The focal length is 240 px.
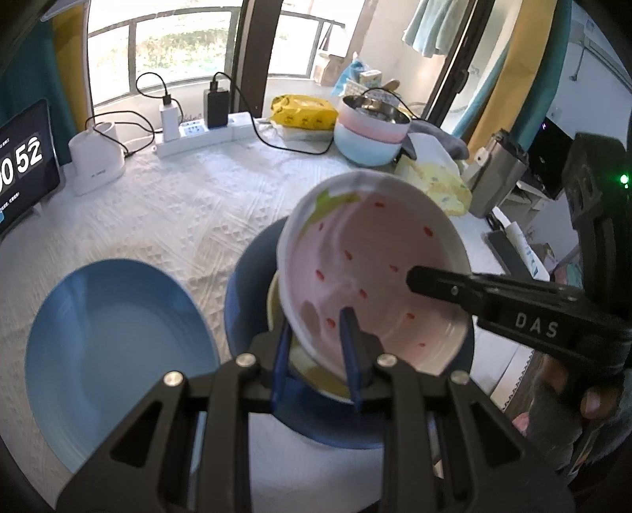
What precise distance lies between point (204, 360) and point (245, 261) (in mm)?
82

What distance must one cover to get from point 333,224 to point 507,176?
381 millimetres

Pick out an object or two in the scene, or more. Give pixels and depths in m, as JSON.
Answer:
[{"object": "light blue plate", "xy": [118, 355], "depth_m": 0.144}]

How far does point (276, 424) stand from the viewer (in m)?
0.15

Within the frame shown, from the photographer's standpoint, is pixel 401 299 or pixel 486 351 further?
pixel 486 351

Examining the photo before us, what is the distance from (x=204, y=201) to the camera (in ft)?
0.92

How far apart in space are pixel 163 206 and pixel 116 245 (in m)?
0.08

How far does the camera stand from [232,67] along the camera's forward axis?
1.402 ft

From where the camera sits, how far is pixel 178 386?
0.06 metres

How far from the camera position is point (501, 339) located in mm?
239

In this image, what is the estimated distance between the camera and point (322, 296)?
158 millimetres

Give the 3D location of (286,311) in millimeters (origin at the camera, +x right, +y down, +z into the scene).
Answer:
(-11, 24, 99)

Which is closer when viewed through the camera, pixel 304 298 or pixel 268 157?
pixel 304 298

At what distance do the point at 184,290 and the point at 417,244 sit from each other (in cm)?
17.6

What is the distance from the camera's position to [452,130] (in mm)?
1033

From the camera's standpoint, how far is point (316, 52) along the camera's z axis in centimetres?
163.4

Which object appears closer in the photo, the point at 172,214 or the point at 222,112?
the point at 172,214

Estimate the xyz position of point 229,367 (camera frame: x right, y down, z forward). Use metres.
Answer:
(-0.029, 0.039, 0.074)
